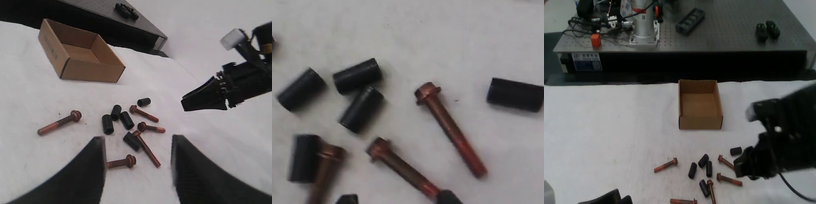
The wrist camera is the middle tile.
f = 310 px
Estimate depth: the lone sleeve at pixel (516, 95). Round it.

19 cm

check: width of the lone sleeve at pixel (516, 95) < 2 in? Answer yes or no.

yes

